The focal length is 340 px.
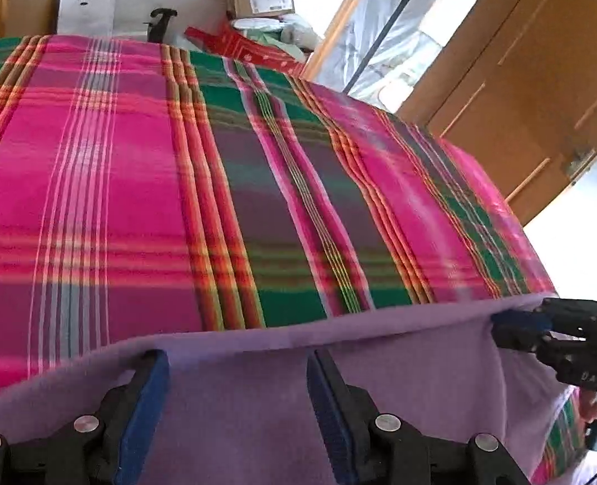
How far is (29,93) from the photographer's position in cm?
22.4

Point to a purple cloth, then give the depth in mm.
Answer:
(243, 442), 140 mm

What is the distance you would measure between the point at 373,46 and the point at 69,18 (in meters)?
1.42

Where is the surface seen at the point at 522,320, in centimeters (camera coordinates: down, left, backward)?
(6.1, -19.8, -24.8)

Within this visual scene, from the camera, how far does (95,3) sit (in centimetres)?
71.0

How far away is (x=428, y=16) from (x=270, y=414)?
1993mm

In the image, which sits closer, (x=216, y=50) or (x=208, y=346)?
(x=208, y=346)

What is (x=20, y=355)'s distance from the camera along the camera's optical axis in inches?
4.71

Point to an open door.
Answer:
(548,80)

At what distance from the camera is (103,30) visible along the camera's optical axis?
30.83 inches

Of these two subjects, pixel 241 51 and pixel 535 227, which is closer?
pixel 241 51

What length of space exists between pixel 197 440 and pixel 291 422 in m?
0.05

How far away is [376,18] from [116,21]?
1.20 metres

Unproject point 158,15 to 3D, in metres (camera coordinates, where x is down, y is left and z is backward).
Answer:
(-0.793, 0.433, -0.916)

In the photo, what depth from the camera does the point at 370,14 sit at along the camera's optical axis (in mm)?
1406

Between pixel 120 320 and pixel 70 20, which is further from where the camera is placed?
pixel 70 20

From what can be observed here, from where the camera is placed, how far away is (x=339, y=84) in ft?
5.65

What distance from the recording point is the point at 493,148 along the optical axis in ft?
4.73

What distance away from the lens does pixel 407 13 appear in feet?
4.71
